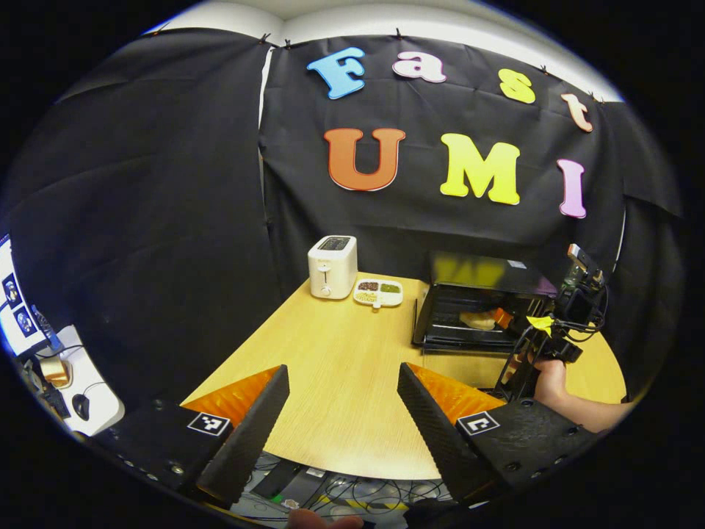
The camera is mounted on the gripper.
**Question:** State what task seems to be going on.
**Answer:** Someone is using a handheld gripper to put bread into, or take it out of, a small black oven.

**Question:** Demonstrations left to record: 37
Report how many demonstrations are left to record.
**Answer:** 37 demonstrations

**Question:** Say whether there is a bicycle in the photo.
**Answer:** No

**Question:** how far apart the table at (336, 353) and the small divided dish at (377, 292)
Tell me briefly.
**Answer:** Best guess: 27.7 centimeters.

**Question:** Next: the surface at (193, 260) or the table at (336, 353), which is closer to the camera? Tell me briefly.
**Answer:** The table at (336, 353), it seems.

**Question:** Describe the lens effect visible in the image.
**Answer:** Wide fisheye distortion with dark corners

